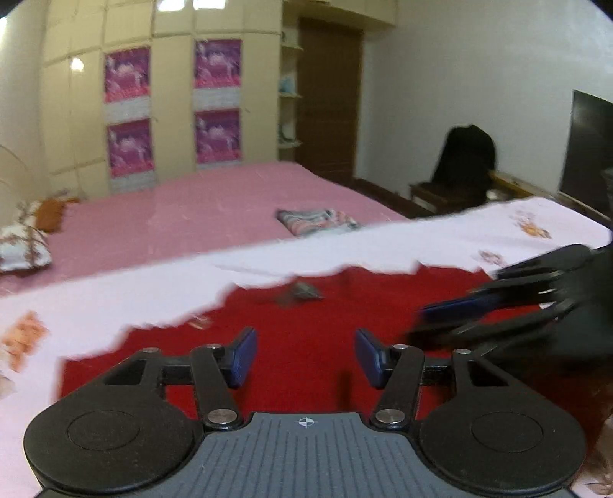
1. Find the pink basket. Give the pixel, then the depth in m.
I can't answer that: there isn't a pink basket in the photo.
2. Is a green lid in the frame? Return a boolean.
false
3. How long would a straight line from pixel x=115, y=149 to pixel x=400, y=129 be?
The distance separating pixel x=115, y=149 and pixel x=400, y=129 is roughly 2.75 meters.
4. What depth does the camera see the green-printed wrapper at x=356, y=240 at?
I can't see the green-printed wrapper here.
